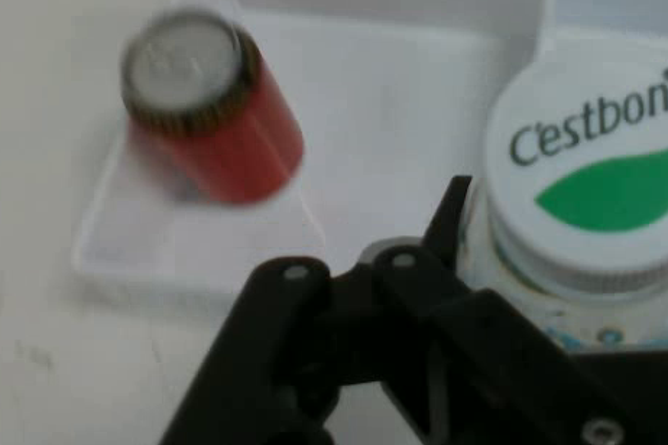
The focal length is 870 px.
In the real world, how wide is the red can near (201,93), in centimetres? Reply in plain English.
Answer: The physical width of the red can near (201,93) comes out to 6.0 centimetres.
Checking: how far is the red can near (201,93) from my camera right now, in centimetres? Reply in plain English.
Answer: The red can near (201,93) sits 36.9 centimetres from the camera.
